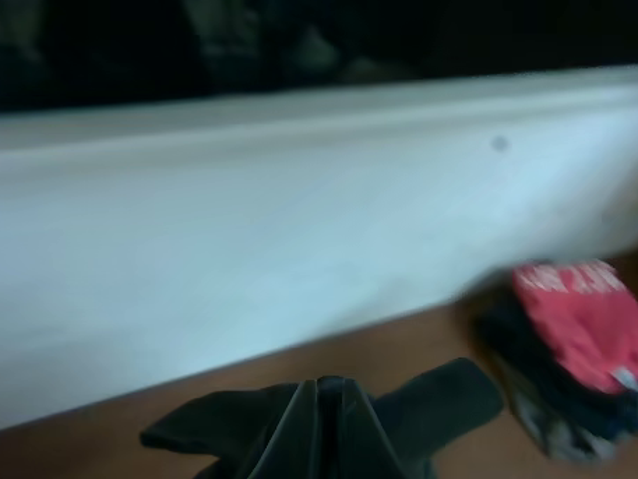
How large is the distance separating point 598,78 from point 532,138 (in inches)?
5.31

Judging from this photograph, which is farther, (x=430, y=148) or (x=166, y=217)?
(x=430, y=148)

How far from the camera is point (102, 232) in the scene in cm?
42.2

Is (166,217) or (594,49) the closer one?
(166,217)

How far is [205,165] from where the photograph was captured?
415 mm

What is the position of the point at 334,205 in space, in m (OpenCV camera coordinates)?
(0.018, -0.038, 0.516)

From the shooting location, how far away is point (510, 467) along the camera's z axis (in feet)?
1.95

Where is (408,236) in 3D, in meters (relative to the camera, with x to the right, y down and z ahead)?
(0.121, -0.004, 0.613)

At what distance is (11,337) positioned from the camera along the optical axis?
468 mm

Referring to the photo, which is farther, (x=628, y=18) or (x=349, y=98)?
(x=628, y=18)

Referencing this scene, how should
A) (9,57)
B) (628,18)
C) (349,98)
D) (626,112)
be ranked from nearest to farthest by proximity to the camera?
1. (9,57)
2. (349,98)
3. (628,18)
4. (626,112)

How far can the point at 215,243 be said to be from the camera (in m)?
0.49

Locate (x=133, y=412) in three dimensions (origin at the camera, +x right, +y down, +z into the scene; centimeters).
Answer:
(-24.3, 22.7, 59.8)

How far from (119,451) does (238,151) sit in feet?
1.34

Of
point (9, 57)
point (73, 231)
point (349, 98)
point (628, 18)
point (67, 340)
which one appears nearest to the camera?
point (9, 57)

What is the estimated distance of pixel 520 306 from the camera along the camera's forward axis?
693 mm

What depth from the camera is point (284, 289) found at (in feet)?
1.93

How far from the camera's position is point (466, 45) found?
1.639 ft

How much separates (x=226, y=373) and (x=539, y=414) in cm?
45.2

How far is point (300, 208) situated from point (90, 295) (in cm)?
23.4

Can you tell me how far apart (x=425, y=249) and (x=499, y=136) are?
0.622ft

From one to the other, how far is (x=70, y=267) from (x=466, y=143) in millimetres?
442

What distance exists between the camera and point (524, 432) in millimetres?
632
